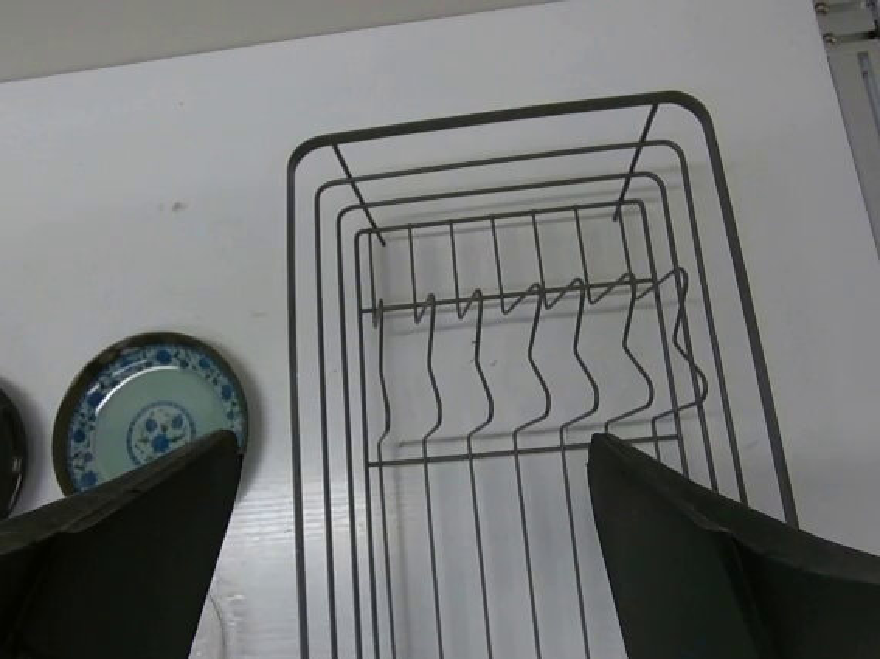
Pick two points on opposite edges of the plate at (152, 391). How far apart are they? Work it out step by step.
Real size ≈ 14.6 cm
Edges: (54, 426), (240, 383)
Apparent size = √((240 - 54)² + (426 - 383)²) = 191 px
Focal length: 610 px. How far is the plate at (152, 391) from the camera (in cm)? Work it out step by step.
Distance from the camera = focal length × real size / apparent size = 610 × 14.6 / 191 = 46.6 cm
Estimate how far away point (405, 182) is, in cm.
47.9
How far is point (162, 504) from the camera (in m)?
0.11
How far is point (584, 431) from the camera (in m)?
0.42
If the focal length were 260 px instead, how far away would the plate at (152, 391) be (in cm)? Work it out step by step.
Distance from the camera = focal length × real size / apparent size = 260 × 14.6 / 191 = 19.9 cm
